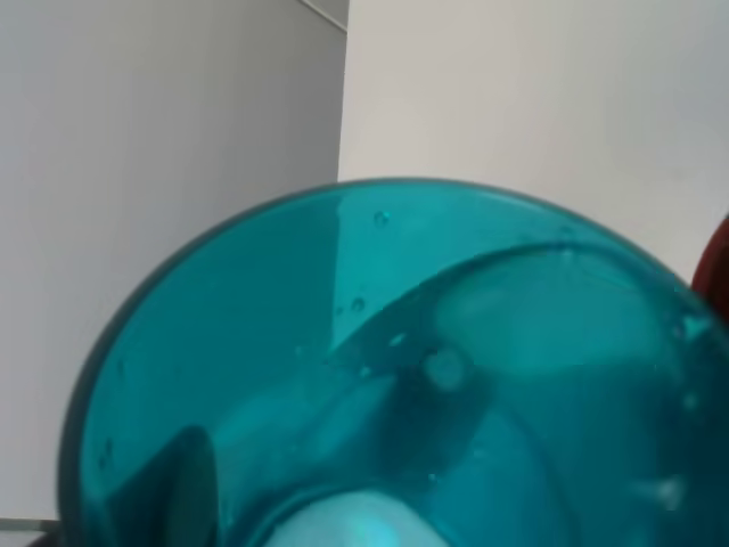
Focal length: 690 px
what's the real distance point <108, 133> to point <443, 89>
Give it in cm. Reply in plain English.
About 18 cm apart.
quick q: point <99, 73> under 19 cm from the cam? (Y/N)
N
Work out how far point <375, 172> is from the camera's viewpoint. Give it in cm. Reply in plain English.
About 37 cm from the camera.
